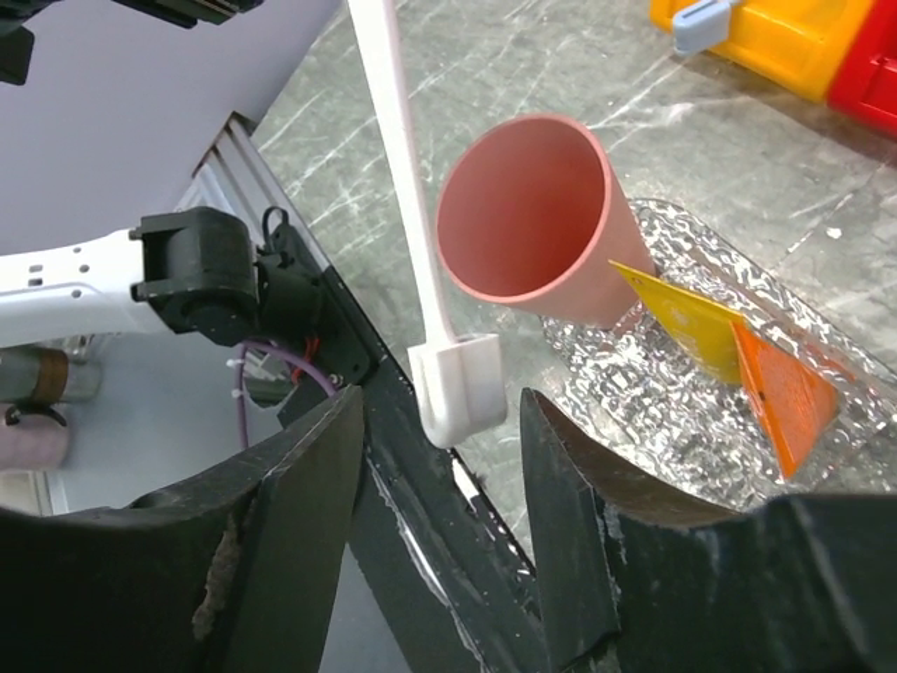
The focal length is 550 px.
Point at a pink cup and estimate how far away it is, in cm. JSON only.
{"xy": [534, 216], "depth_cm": 30.7}
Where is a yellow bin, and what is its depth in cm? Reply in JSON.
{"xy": [795, 42], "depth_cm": 27.5}
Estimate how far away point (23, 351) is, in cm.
64.7
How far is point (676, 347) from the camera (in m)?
0.32
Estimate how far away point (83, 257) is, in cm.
36.9
